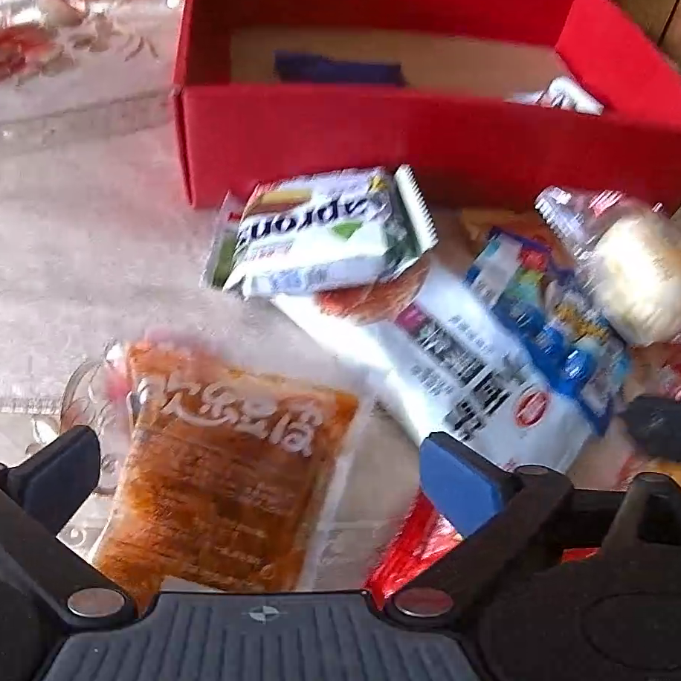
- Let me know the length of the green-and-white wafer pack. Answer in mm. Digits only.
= 88
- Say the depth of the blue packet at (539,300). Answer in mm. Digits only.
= 207
